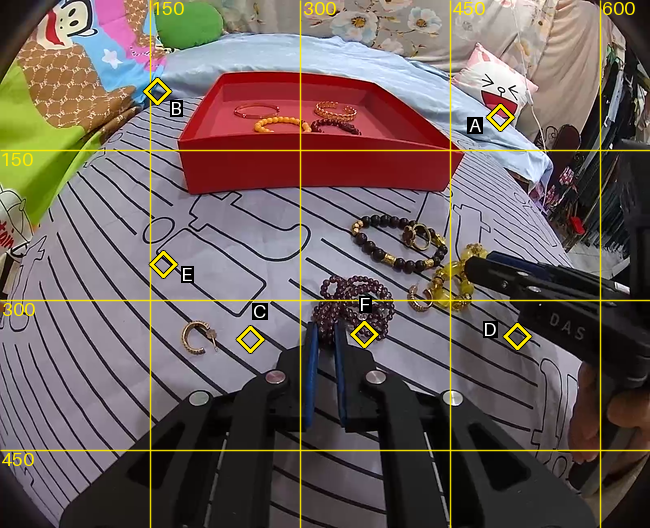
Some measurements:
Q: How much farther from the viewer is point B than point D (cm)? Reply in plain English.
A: Along the optical axis, point B lies beyond point D by 18.0 cm.
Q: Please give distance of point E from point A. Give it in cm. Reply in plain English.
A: A straight line from point E to point A would be 127.0 cm long.
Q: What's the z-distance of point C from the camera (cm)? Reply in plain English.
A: Measured from the camera, point C is 12.1 cm away.
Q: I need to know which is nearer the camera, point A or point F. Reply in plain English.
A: In the depth comparison of point A and point F, the closer one is point F.
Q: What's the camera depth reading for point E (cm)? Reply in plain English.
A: From the lens, point E is about 13.4 cm away.
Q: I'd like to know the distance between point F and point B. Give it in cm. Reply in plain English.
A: The actual distance between point F and point B is close to 56.3 cm.
